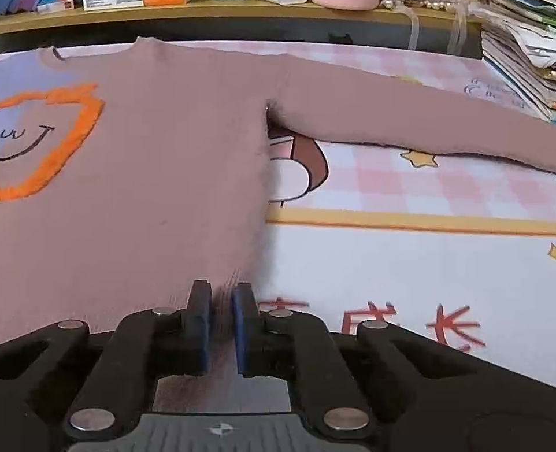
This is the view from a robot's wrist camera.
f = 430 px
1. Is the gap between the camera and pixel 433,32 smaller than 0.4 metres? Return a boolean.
False
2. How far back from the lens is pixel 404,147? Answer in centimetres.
It's roughly 27.9 centimetres from the lens.
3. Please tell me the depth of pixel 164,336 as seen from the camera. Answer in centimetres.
It's roughly 9.1 centimetres from the lens.
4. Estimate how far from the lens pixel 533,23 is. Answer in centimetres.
31.2 centimetres from the camera.
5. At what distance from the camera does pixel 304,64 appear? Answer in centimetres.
I'd say 36.6 centimetres.
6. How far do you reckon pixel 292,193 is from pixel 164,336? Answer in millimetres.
Around 155 millimetres.
